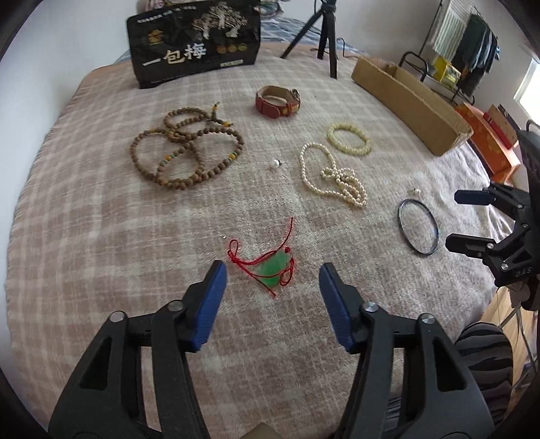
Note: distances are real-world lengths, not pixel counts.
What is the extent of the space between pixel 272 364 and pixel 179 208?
14.2 cm

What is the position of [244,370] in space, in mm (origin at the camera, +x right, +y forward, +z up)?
(-18, 112, -108)

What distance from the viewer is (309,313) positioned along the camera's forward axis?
0.138 metres

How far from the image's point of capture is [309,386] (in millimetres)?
109

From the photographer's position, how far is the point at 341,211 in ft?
0.602

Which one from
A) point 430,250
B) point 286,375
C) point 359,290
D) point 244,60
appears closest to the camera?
point 286,375

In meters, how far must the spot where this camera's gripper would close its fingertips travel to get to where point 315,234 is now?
0.056

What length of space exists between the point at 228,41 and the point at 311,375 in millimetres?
463

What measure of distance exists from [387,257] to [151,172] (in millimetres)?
238

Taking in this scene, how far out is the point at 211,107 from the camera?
0.239 m

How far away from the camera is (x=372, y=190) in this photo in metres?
0.200

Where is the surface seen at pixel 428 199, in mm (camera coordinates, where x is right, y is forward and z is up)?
(204, 211, 17)

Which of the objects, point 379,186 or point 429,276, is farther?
point 379,186

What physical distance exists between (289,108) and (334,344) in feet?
0.824

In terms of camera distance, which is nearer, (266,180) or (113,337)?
(113,337)

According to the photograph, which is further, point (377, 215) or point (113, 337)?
point (377, 215)

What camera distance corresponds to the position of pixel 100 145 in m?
0.187

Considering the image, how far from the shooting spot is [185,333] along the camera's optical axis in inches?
2.55

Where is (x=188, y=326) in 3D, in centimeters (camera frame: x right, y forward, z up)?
(-3.2, 6.8, -4.5)

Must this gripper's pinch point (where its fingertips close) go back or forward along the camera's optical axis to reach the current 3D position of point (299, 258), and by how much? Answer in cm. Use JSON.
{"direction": "forward", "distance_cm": 2.8}

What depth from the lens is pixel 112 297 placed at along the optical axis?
0.118 metres

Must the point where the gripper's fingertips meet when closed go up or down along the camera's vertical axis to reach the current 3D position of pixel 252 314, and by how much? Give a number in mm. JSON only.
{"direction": "down", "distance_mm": 37}

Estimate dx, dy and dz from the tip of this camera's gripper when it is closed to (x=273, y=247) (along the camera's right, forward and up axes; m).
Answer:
(0.003, 0.030, 0.008)

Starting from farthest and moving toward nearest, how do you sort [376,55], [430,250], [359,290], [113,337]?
[376,55] → [430,250] → [359,290] → [113,337]

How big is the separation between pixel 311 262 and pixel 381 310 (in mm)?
87

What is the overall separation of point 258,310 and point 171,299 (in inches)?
2.48

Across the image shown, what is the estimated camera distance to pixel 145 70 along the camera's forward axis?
0.776ft
